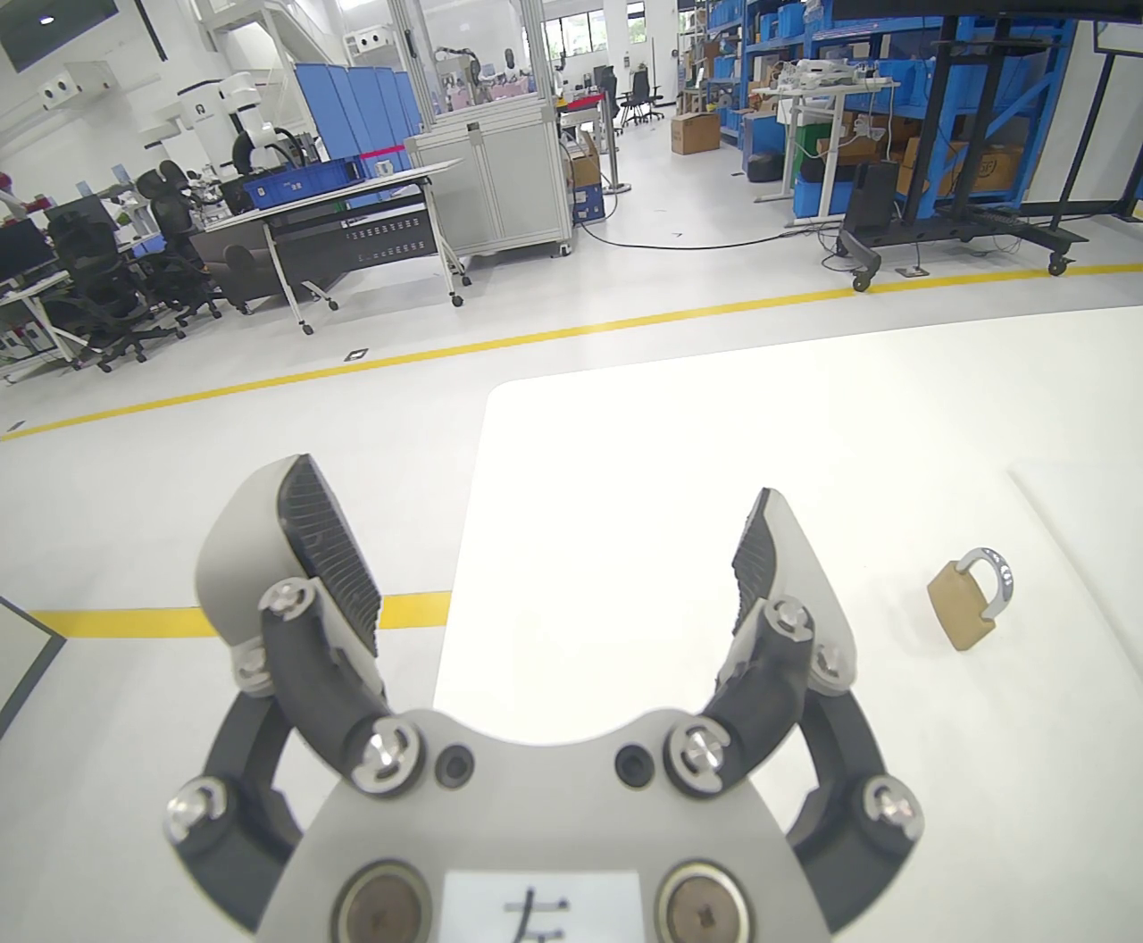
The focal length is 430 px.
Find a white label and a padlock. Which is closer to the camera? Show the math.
White label: pixel (486, 905), depth ≈ 4.6 cm
Padlock: pixel (966, 617), depth ≈ 23.9 cm
Compare the depths: 4.6 < 23.9
Answer: white label
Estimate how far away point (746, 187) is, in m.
3.423
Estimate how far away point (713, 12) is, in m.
4.430
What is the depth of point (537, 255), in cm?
305.0
